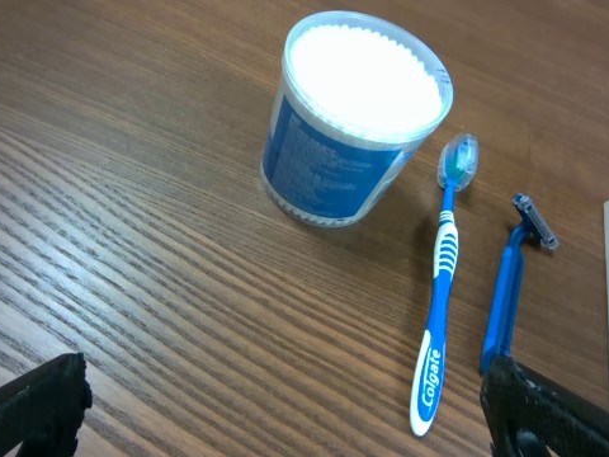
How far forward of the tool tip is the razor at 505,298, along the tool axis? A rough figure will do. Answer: around 12 cm
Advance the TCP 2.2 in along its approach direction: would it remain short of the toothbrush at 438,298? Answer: yes
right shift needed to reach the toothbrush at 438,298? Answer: yes
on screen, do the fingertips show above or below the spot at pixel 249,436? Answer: above
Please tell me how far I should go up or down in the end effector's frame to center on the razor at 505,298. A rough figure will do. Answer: down by 7 cm
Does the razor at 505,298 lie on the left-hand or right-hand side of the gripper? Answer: right
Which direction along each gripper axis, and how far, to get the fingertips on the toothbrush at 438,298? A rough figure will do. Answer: right by 8 cm, then down by 6 cm, then forward by 11 cm
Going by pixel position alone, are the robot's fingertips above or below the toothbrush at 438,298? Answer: below
